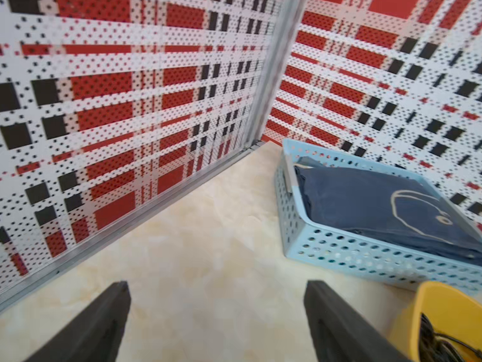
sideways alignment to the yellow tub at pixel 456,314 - Right by 11.3 inches
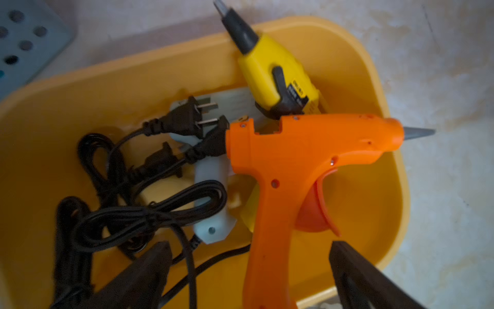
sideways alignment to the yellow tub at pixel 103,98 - Left by 3.9 inches
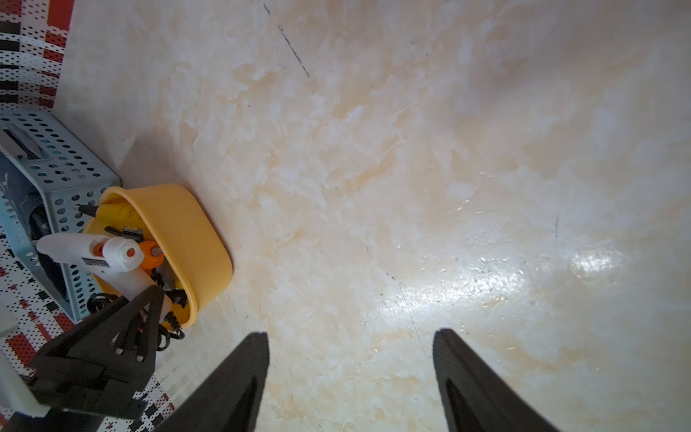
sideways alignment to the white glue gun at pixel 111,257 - Left by 9.6 inches
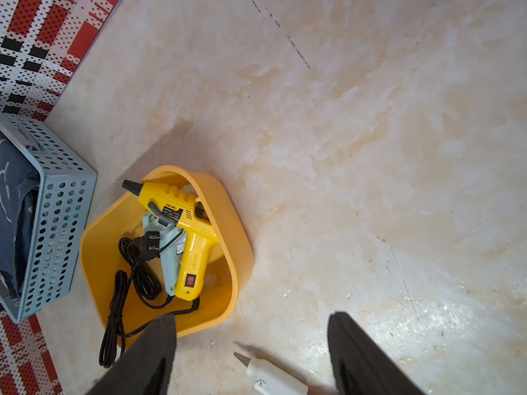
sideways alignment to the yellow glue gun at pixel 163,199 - Left by 3.7 inches
